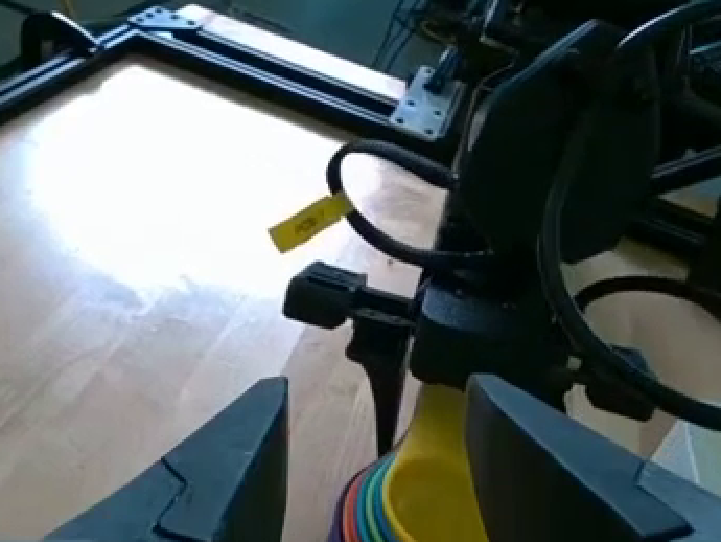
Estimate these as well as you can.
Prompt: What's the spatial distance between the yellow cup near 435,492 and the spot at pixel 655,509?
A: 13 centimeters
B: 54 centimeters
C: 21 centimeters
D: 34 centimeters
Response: C

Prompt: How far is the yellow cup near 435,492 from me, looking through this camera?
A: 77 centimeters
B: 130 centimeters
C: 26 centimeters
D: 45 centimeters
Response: C

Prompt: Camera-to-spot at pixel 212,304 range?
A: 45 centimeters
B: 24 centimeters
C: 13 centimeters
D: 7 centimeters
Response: A

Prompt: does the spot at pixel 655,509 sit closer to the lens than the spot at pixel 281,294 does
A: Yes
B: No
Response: A

